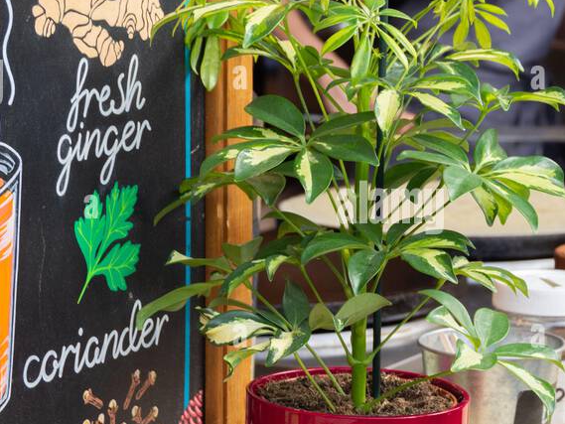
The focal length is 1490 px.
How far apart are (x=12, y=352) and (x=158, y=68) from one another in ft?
0.86

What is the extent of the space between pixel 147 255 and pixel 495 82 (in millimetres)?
2361

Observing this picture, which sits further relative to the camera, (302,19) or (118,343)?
(302,19)

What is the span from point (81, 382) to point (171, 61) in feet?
0.89

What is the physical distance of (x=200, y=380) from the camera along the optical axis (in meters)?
1.30

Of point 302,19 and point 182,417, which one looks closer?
point 182,417

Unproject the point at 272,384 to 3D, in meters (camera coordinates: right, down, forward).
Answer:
(-0.01, 0.14, 1.21)

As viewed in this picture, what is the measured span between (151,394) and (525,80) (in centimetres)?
287

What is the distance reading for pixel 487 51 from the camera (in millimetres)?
1159

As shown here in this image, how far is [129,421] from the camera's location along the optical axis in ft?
4.02

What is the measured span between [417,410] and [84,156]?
0.32 m

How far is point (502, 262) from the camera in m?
1.86

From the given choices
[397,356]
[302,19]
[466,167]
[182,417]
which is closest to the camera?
[466,167]

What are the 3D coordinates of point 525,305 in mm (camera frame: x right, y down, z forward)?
(242, 93, 1468)

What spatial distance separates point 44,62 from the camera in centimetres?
112

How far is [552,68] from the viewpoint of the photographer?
3.91 meters

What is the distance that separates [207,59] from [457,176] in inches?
10.0

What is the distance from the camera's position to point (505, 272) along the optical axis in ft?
3.77

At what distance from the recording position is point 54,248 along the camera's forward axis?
1137 mm

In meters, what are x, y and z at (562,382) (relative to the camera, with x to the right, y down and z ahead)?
(0.28, 0.17, 1.48)

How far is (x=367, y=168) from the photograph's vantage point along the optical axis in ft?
3.86

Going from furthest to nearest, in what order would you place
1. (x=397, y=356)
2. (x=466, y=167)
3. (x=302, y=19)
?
(x=302, y=19) > (x=397, y=356) > (x=466, y=167)
